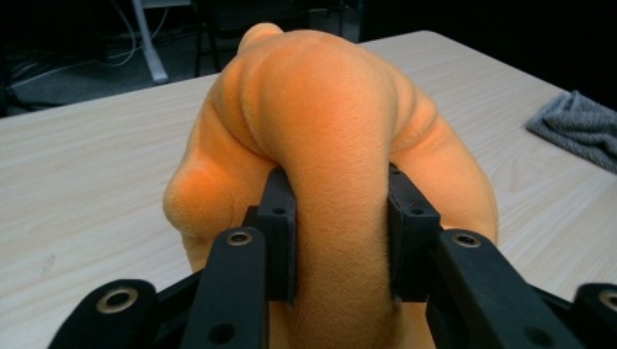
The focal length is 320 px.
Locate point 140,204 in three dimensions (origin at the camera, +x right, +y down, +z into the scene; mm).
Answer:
(-146, 26, 274)

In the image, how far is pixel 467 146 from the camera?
1.228 feet

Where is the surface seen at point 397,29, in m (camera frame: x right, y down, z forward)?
(0.395, -0.640, 1.389)

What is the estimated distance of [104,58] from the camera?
156.0 centimetres

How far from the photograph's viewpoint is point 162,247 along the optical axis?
0.803ft

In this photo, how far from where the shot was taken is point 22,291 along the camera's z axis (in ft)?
0.697

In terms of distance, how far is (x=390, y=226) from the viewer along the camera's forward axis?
0.083 meters

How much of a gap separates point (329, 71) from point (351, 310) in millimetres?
62

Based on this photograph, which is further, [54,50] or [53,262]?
[54,50]

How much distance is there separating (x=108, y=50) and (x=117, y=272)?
2.012 metres

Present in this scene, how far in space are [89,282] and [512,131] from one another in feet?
1.565

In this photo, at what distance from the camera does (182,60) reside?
5.807ft

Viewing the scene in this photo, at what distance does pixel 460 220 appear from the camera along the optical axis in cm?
10.0

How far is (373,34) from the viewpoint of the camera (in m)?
1.570

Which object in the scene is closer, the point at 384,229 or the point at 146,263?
the point at 384,229

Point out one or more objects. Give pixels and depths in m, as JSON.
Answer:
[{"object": "orange plush", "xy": [342, 146], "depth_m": 0.081}]

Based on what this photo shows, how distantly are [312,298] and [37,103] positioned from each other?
5.887 feet

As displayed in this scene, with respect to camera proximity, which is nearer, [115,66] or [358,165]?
[358,165]
